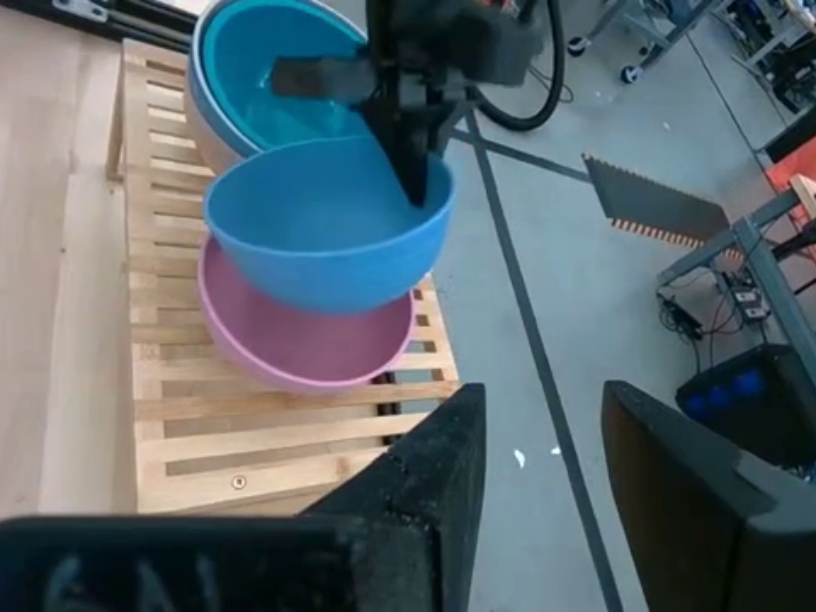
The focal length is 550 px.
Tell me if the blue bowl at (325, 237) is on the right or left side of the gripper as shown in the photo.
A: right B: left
B: left
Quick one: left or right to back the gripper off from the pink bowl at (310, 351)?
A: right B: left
A: right
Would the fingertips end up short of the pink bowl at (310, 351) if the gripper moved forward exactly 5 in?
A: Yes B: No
A: Yes
